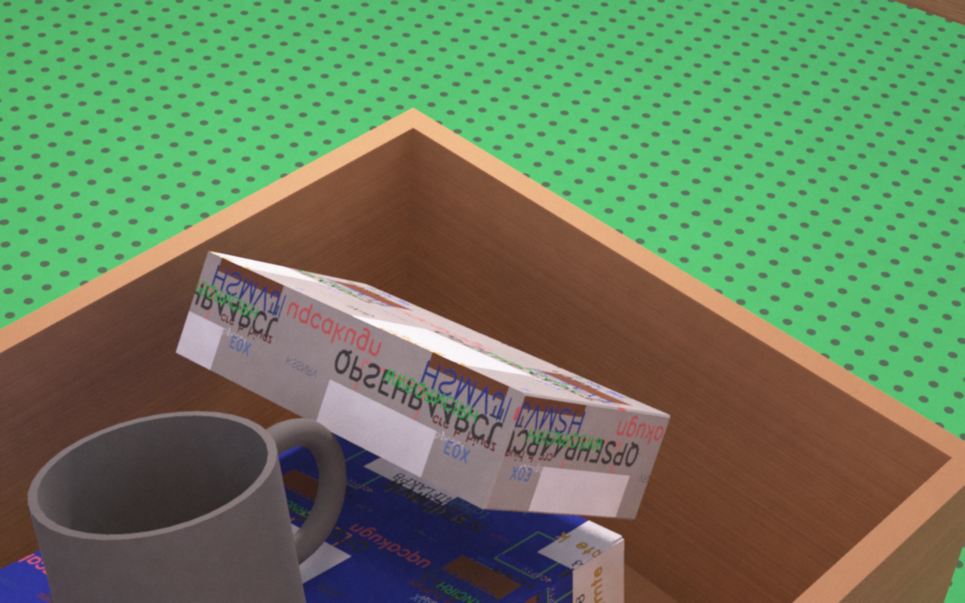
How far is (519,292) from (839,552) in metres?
0.18

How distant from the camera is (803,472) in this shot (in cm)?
74.0

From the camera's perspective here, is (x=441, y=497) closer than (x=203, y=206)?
Yes

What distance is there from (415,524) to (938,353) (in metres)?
0.38

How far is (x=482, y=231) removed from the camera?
2.676ft

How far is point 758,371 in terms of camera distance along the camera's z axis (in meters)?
0.73

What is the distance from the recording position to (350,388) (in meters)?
0.65

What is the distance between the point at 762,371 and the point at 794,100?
1.519 ft

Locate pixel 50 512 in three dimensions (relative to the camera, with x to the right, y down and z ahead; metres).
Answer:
(-0.143, 0.070, 0.614)

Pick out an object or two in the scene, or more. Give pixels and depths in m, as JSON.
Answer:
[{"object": "mug", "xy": [175, 490], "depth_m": 0.650}]

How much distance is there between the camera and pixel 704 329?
0.74 metres

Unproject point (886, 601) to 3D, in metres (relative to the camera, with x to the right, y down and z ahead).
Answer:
(0.145, 0.108, 0.668)

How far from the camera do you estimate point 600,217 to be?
1.06 m

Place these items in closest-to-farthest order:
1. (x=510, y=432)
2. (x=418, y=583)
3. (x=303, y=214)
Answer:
(x=510, y=432) < (x=418, y=583) < (x=303, y=214)

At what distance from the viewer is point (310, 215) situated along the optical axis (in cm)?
79.3

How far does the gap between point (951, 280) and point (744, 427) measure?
0.33 metres

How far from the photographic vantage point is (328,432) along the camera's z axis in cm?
65.4

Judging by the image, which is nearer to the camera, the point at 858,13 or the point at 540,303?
the point at 540,303
